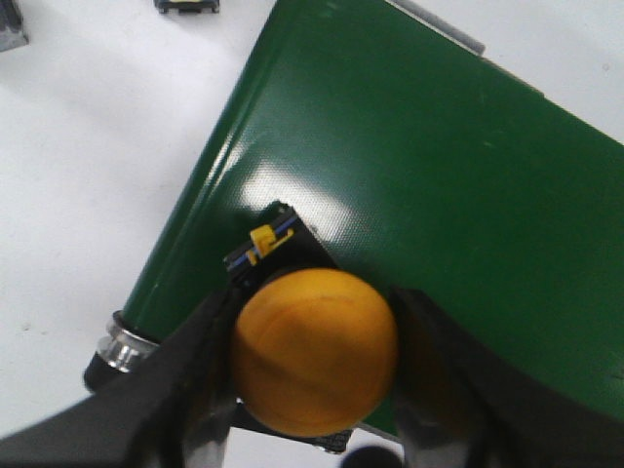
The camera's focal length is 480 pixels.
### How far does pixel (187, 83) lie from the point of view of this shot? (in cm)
23.8 centimeters

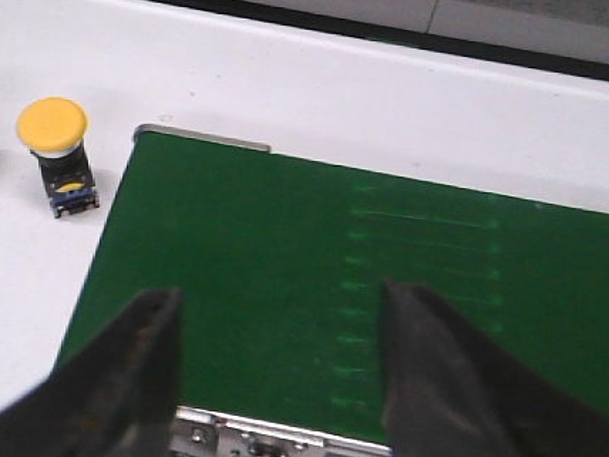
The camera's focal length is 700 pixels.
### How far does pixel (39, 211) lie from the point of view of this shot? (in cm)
44.1 centimeters

